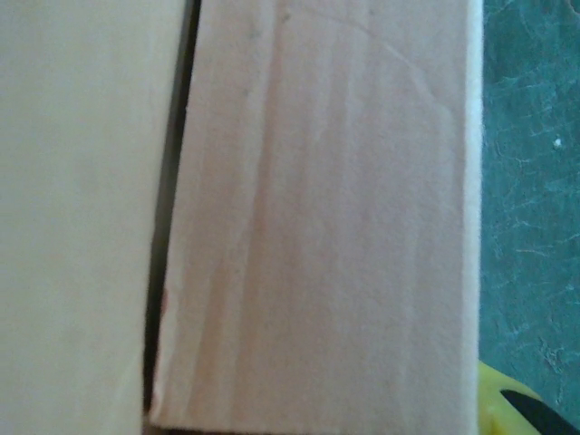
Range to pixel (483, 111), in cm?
16.3 cm.

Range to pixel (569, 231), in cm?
16.0 cm.

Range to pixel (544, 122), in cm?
16.3 cm.

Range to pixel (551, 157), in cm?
16.2 cm.

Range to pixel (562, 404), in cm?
15.6 cm.

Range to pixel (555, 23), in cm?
16.6 cm.

